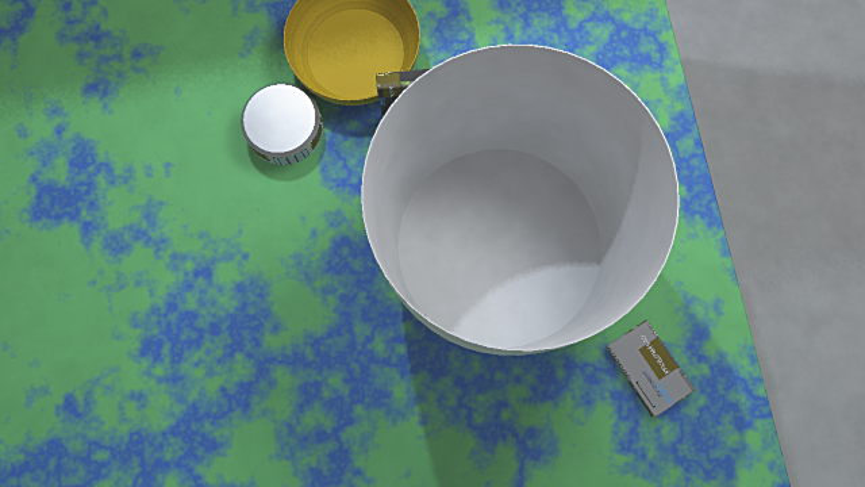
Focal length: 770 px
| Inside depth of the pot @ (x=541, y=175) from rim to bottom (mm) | 217 millimetres |
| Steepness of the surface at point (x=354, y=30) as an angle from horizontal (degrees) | 0 degrees |
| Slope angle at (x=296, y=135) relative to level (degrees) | 0 degrees |
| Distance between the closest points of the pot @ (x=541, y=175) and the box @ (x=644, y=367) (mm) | 42 millimetres |
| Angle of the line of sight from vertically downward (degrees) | 12 degrees |
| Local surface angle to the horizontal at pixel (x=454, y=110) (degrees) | 86 degrees |
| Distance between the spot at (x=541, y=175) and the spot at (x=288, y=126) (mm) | 278 millimetres |
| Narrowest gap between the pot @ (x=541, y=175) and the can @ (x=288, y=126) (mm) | 113 millimetres |
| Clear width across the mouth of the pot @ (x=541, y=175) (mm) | 251 millimetres |
